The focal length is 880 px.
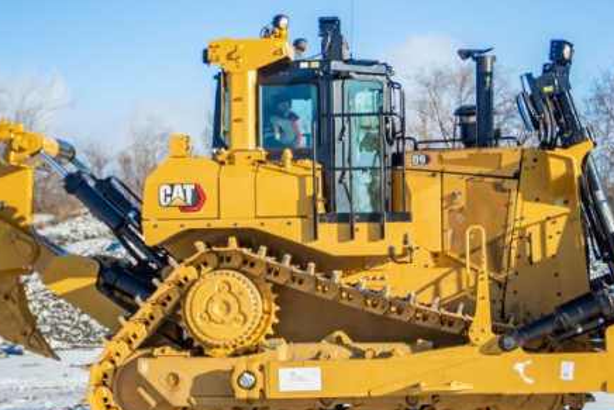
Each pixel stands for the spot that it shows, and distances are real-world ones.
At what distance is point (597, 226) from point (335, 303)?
2678 millimetres

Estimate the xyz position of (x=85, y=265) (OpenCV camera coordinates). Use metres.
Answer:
(-2.18, 0.60, 8.87)

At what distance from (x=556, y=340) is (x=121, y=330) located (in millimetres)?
4001

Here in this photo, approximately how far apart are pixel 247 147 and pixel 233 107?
41cm

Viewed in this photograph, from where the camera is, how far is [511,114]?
2494cm

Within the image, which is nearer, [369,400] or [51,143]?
[369,400]

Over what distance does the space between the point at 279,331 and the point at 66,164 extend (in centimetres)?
306

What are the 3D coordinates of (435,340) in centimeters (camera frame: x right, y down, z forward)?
(123, 129, 833)

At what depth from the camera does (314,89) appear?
28.0ft

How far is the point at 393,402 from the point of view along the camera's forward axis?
7926mm

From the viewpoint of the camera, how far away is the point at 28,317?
9.45m

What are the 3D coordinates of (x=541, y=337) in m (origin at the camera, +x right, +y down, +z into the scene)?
(2.16, 1.22, 7.97)

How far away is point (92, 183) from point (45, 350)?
187cm

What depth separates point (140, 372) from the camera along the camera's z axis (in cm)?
819

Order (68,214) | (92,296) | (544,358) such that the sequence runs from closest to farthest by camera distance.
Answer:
1. (544,358)
2. (92,296)
3. (68,214)

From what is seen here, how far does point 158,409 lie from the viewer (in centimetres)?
830

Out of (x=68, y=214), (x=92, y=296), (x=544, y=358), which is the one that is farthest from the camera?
(x=68, y=214)

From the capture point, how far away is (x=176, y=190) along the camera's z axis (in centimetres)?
827

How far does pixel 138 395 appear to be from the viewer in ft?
27.3

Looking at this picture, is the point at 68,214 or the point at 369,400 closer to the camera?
the point at 369,400

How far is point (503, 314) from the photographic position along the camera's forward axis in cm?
834

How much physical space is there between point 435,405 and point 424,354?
1.82 feet
